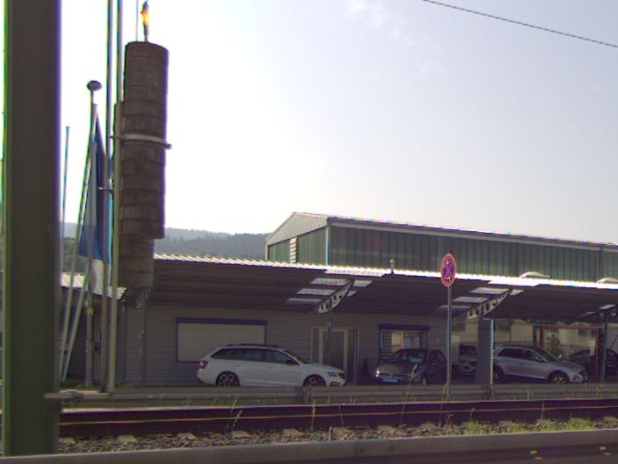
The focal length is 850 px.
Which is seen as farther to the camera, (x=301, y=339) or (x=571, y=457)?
(x=301, y=339)

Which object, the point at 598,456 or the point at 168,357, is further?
the point at 168,357

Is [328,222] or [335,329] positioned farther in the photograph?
[328,222]

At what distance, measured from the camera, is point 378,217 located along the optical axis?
1842 inches

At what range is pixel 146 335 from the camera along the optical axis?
2939 cm

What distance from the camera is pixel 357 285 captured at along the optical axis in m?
29.6

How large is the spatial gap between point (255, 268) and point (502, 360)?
34.3ft

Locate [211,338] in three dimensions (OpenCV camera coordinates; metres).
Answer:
(-3.30, 3.56, 30.08)

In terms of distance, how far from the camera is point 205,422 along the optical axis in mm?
10185

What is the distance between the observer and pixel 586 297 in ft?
109

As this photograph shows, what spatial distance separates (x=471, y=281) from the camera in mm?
29952

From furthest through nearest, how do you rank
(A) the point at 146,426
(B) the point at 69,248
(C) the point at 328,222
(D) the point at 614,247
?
(D) the point at 614,247
(C) the point at 328,222
(B) the point at 69,248
(A) the point at 146,426

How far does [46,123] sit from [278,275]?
20.4 metres

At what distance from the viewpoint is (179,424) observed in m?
9.97

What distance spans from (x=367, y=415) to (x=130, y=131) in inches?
200

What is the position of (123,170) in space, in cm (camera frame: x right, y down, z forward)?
(-146, -45, 736)

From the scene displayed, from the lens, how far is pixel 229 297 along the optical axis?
29.9 meters

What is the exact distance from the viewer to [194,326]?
29.9 m

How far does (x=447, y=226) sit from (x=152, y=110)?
41.9 m

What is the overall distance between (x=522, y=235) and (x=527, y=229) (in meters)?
0.43

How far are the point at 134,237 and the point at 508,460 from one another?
3734mm

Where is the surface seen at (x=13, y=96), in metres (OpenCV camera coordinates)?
(-2.33, -1.02, 7.55)

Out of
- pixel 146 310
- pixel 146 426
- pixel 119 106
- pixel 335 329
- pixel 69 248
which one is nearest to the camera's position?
pixel 119 106
